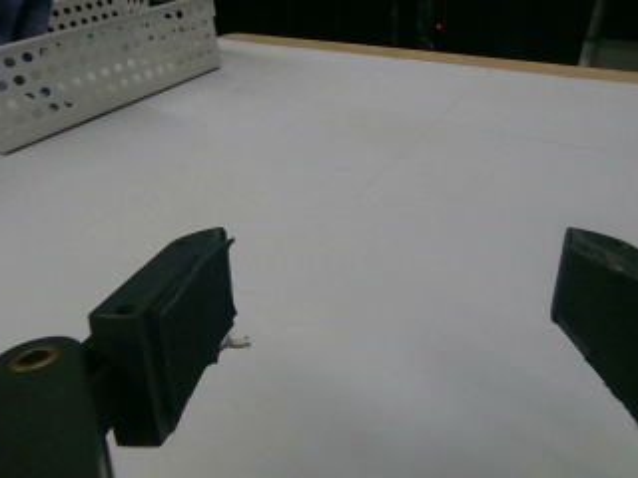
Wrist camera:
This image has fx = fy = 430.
camera-to-spot at pixel 140,285 distance (cm): 7.5
estimated depth of the spot at pixel 373,281 (cm): 22.5
the spot at pixel 585,455 camera distance (cm): 14.2
range the spot at pixel 441,357 to the spot at pixel 373,281 (cm): 5.6
